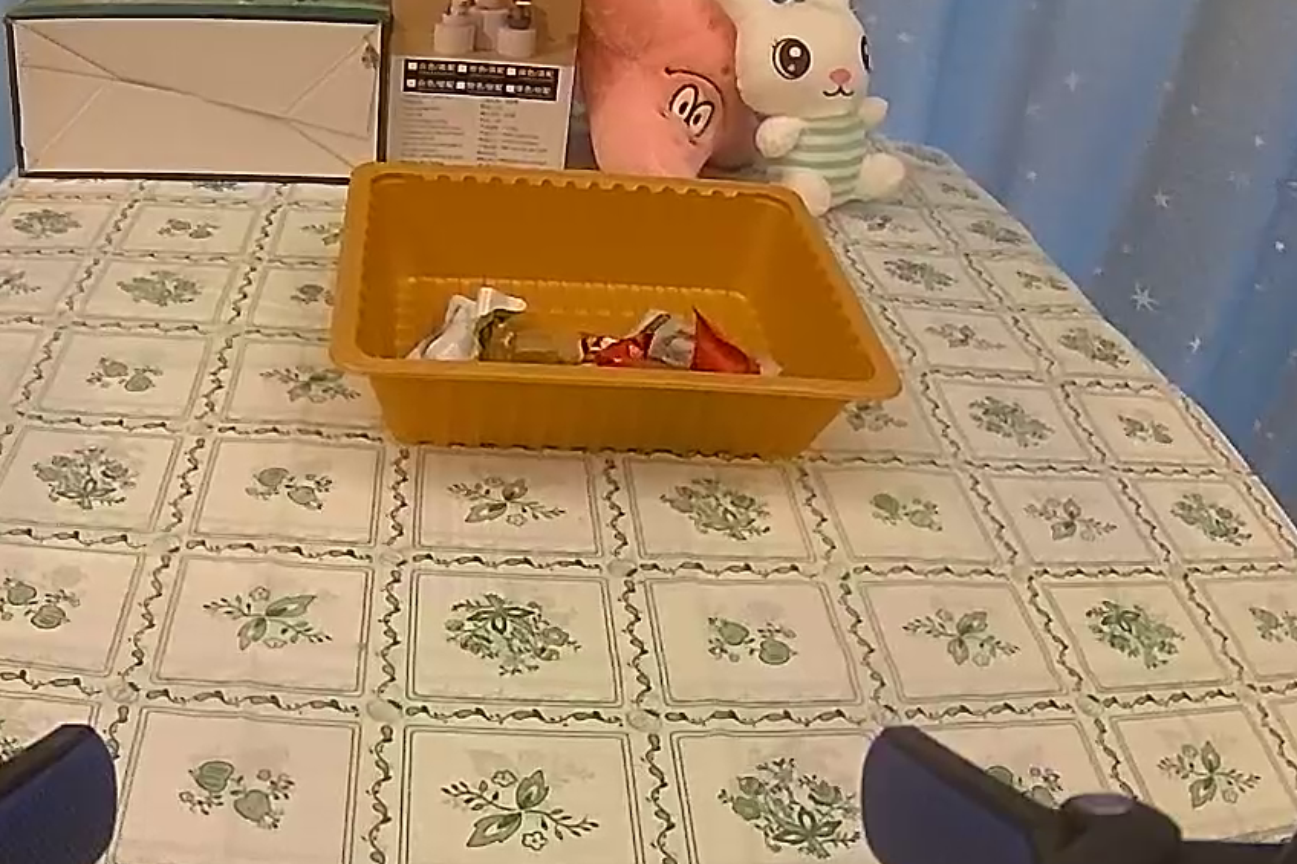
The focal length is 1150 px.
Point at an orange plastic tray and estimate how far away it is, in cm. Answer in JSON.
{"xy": [843, 289], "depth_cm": 59.7}
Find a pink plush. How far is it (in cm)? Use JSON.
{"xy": [656, 66], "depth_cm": 80.1}
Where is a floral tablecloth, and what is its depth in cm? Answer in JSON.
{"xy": [503, 624], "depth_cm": 47.5}
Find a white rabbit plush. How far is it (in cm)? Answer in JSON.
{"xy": [809, 81], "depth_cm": 76.7}
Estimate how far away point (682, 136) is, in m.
0.788
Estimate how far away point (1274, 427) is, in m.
1.150
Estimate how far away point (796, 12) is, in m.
0.770
